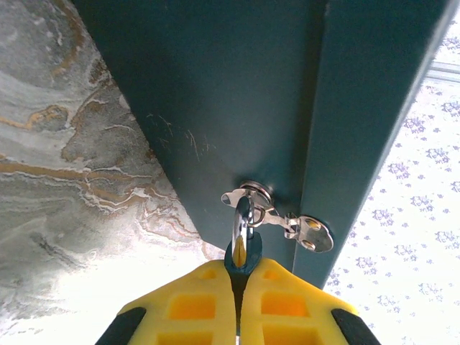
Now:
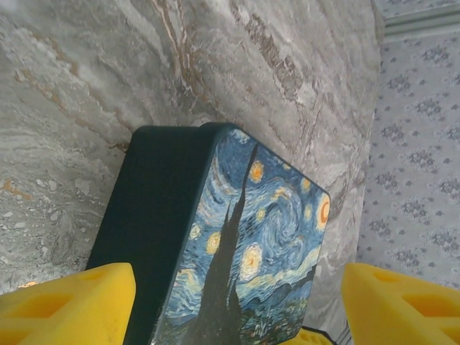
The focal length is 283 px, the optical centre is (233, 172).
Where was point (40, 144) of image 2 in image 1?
out of view
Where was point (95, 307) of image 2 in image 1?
on the gripper
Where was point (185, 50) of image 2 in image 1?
out of view
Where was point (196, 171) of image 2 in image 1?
out of view
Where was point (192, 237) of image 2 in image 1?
out of view
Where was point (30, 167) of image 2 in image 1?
out of view
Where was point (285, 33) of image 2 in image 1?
out of view
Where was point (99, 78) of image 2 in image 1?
out of view
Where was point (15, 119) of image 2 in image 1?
out of view
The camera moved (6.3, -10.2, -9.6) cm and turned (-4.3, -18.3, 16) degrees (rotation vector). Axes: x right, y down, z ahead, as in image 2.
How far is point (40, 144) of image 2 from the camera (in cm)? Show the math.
Match in image 1: out of view, so can't triangulate
Estimated depth ≈ 14.2 cm
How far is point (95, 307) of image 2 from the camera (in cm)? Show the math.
Match in image 1: it moves with the camera, so can't triangulate
Estimated depth ≈ 7.0 cm
